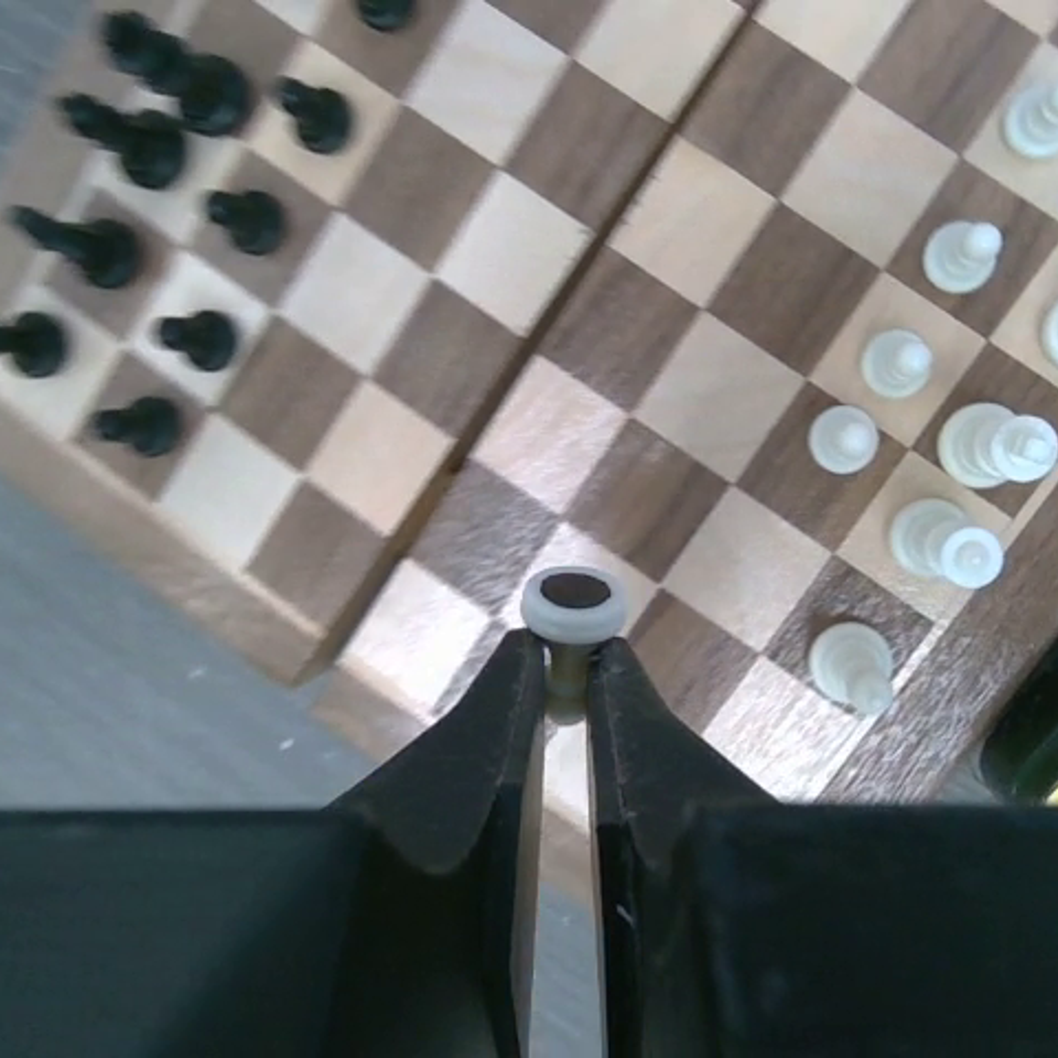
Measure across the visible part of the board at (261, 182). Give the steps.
Real span ≈ 14.2 cm
Opposite edges: (71, 60), (523, 350)
Span in the image = √((523 − 71)² + (350 − 60)²) = 537 px
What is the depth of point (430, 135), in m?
0.234
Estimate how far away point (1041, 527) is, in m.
0.226
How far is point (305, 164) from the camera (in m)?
0.239
